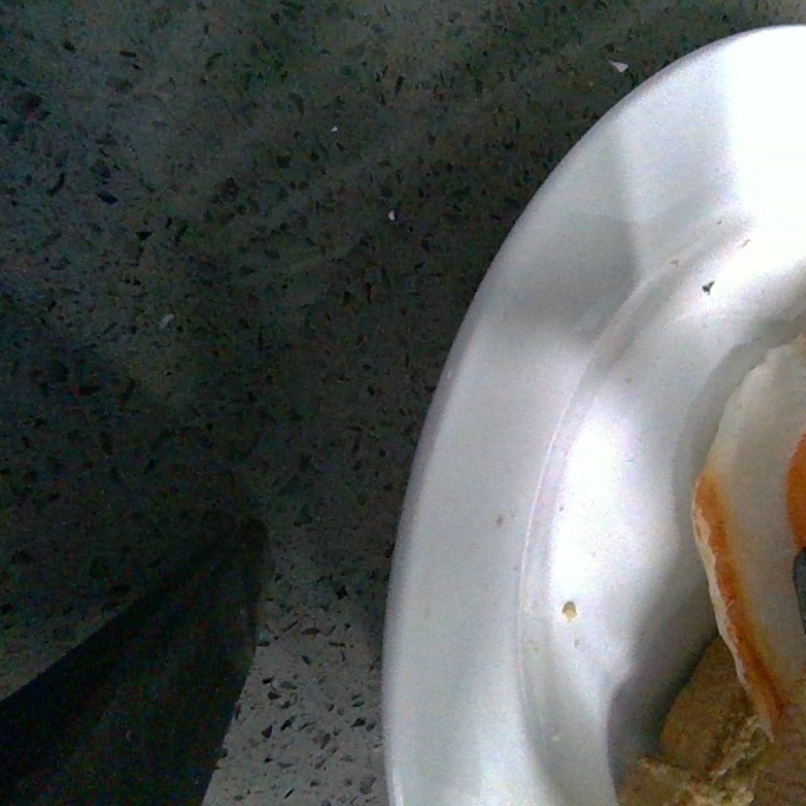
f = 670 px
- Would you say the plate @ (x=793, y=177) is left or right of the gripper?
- Right
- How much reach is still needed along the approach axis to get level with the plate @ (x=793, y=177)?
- 57 mm
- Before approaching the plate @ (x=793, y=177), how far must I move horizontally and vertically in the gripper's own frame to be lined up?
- Right: 56 mm / up: 44 mm
